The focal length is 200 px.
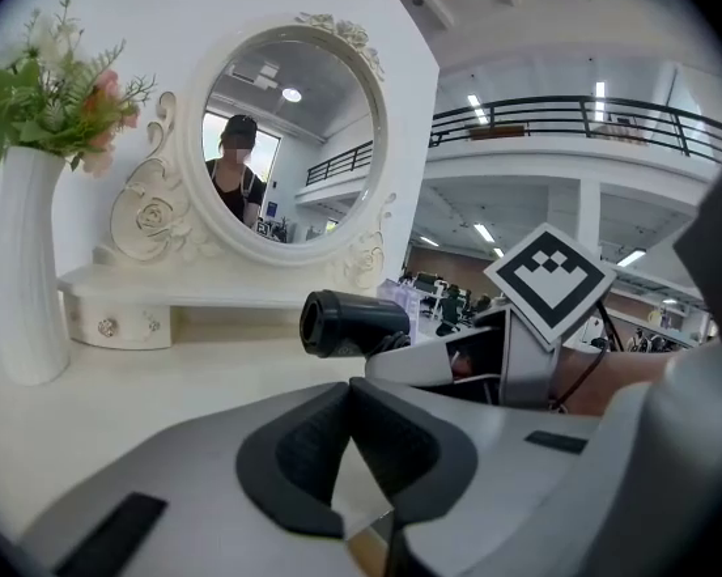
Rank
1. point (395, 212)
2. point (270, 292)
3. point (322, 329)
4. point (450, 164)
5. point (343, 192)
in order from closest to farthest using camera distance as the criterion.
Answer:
1. point (322, 329)
2. point (270, 292)
3. point (343, 192)
4. point (395, 212)
5. point (450, 164)

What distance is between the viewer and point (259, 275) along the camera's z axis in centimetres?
37.8

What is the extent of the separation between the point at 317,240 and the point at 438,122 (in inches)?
153.47

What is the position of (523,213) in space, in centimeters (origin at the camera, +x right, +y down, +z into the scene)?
(294.5, -129.5, 288.3)

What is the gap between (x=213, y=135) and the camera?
0.252 m

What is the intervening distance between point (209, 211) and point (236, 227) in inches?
2.20

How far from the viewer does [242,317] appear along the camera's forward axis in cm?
37.2

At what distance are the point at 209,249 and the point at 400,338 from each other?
0.357m

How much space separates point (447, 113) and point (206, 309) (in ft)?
13.520

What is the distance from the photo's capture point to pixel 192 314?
0.989ft

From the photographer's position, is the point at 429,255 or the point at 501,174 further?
the point at 429,255

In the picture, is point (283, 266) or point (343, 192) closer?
point (283, 266)

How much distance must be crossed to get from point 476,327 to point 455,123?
12.897 feet

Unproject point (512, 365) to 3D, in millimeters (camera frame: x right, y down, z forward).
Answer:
(86, 44, 95)

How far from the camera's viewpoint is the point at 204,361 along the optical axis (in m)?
0.227

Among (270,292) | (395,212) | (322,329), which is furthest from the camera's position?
(395,212)

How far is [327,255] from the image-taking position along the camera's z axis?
470mm

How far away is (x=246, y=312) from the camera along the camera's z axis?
377 millimetres

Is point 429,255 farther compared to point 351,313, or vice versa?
point 429,255

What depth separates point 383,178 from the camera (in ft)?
1.685

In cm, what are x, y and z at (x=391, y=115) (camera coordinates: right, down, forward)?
(10.1, -51.6, 47.2)

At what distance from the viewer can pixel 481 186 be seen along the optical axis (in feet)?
8.541

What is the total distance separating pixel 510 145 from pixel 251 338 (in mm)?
3013
